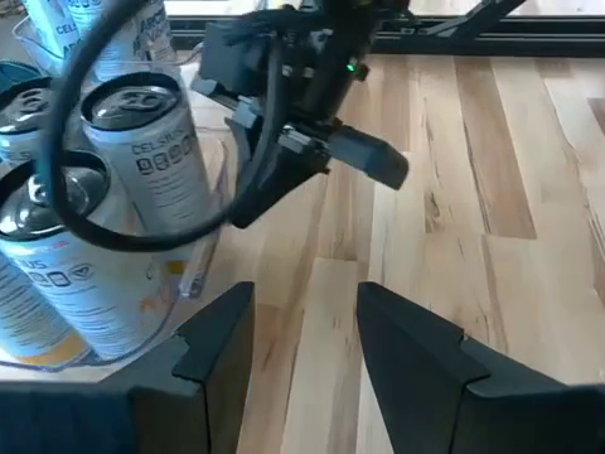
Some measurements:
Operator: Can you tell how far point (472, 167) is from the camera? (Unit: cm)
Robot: 39.8 cm
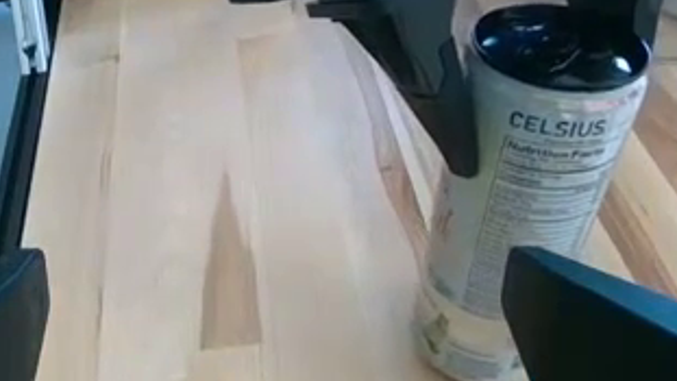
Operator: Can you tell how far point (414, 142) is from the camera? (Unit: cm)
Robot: 43.5 cm
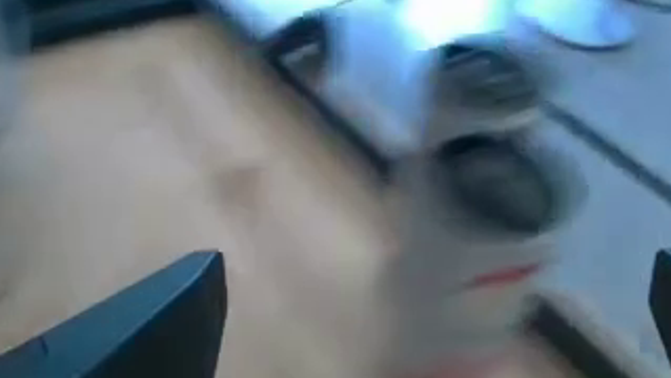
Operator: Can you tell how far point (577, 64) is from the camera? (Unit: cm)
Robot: 222.2 cm
